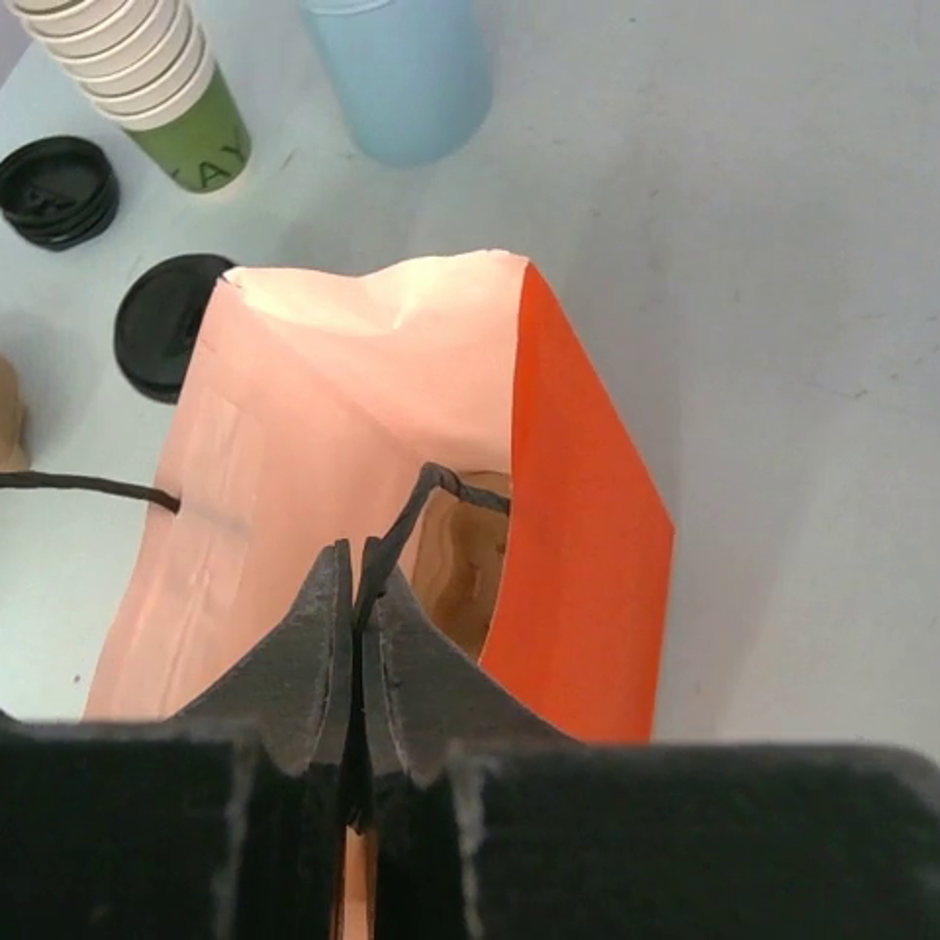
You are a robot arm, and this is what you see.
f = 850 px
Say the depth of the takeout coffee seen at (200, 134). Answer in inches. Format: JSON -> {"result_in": 22.5}
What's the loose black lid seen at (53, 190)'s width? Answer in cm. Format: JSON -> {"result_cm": 9.0}
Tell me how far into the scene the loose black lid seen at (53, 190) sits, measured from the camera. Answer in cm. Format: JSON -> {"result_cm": 65.6}
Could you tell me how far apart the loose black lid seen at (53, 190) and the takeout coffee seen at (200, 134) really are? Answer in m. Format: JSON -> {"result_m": 0.156}
